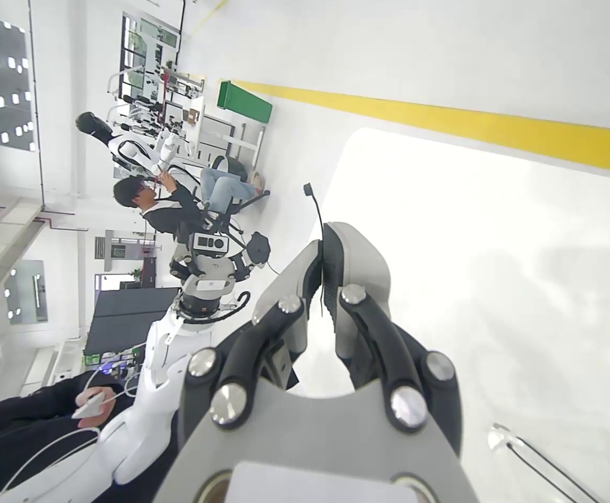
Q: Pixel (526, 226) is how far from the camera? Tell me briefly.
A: Pixel (526, 226) lies at roughly 24.6 centimetres from the camera.
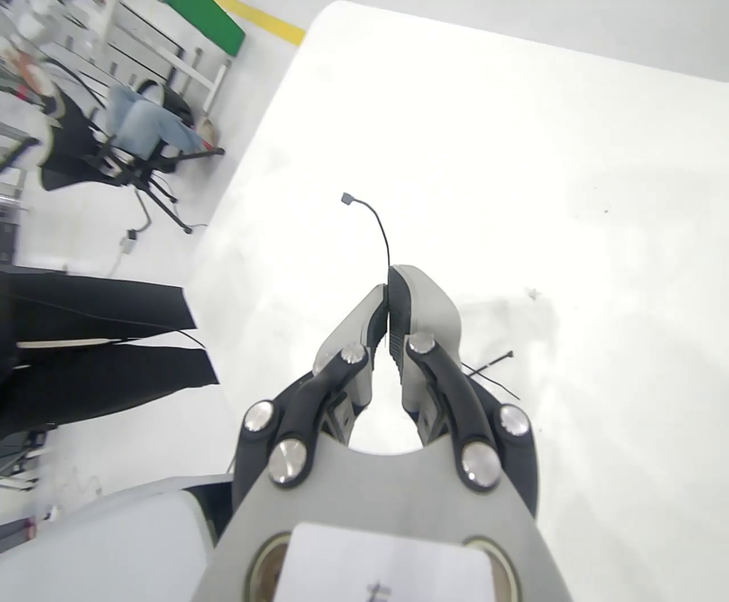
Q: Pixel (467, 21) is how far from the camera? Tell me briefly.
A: Pixel (467, 21) lies at roughly 101.4 centimetres from the camera.
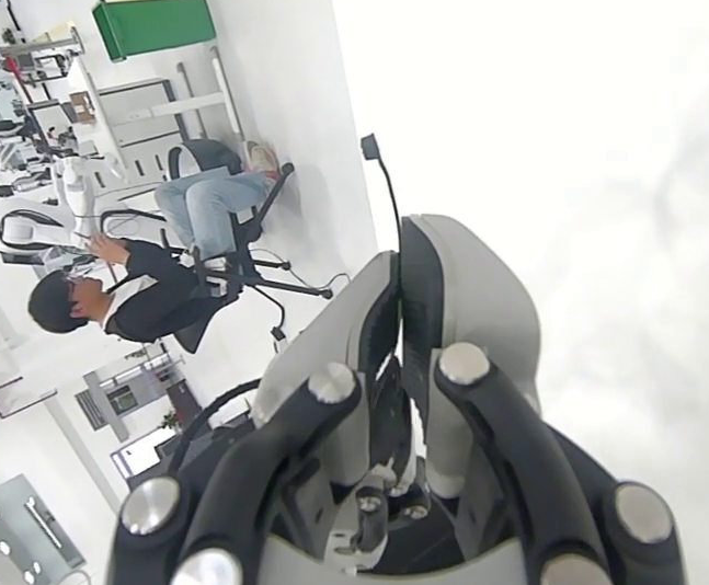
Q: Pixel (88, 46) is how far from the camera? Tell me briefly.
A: Pixel (88, 46) lies at roughly 422.4 centimetres from the camera.
